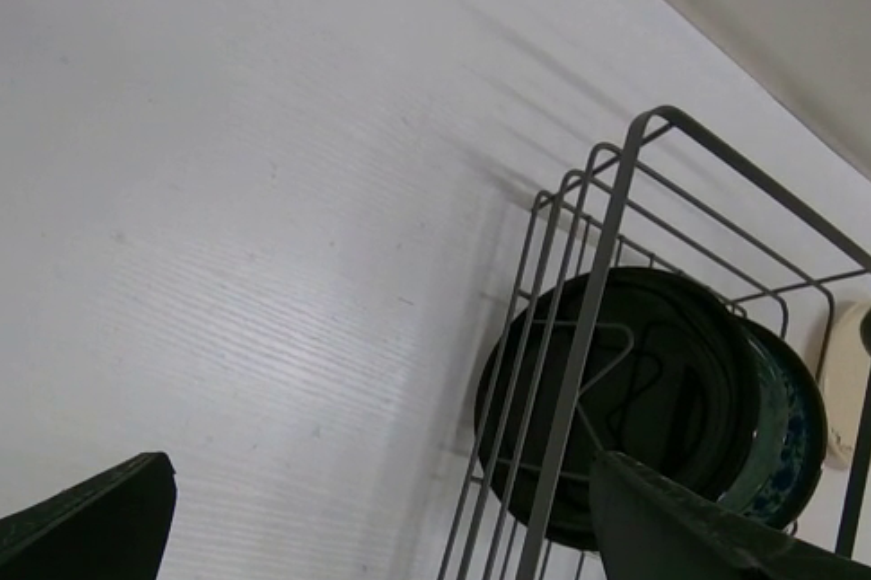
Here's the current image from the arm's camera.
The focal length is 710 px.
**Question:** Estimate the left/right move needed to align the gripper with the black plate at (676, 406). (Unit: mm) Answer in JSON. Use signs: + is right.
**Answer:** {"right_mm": 140}

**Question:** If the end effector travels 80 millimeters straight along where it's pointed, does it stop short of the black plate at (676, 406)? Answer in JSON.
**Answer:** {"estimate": true}

